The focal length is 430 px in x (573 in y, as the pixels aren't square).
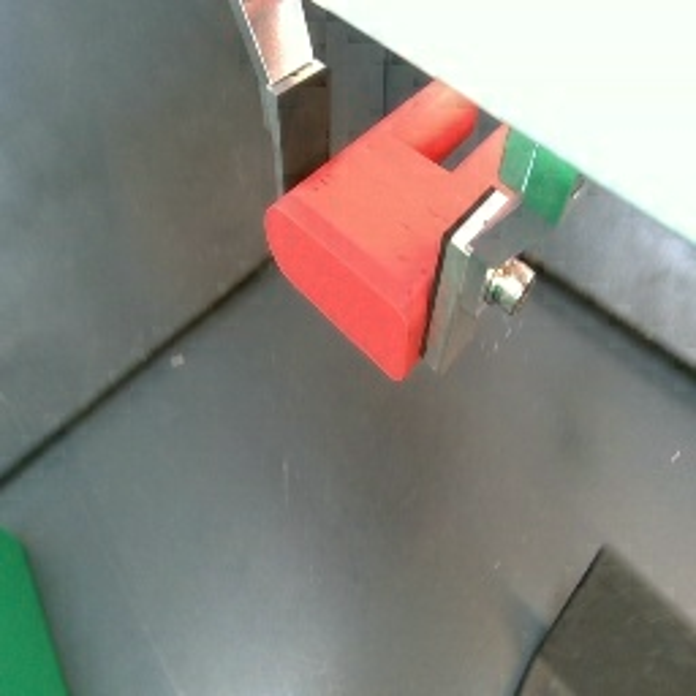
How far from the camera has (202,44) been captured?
0.799 feet

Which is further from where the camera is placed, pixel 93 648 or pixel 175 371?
pixel 175 371

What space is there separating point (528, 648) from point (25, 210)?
0.266 meters

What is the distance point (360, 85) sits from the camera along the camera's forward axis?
0.990 ft

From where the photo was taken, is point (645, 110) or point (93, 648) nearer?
point (645, 110)

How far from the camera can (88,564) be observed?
0.185 metres

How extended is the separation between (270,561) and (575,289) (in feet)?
0.669

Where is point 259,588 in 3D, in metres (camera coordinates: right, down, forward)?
(-0.034, 0.076, 0.179)

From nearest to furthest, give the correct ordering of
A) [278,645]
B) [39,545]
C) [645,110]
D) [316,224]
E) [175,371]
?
[645,110], [316,224], [278,645], [39,545], [175,371]

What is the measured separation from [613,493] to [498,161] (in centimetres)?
12.9

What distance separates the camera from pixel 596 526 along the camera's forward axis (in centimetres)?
19.1

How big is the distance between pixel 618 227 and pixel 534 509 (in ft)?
0.439

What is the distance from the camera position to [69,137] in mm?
210

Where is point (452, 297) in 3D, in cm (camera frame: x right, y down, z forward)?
(3.1, -1.1, 11.9)

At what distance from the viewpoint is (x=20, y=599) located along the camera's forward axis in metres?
0.162

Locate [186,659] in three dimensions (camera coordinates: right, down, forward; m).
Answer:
(-0.061, 0.092, 0.167)

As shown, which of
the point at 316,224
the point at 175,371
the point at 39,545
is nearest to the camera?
the point at 316,224

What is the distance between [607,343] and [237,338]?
0.694 feet

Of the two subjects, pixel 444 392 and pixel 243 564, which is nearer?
pixel 243 564

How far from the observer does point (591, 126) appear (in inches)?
2.44

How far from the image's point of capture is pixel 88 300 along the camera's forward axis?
0.215 metres

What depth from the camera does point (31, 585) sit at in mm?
176

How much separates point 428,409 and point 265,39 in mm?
147
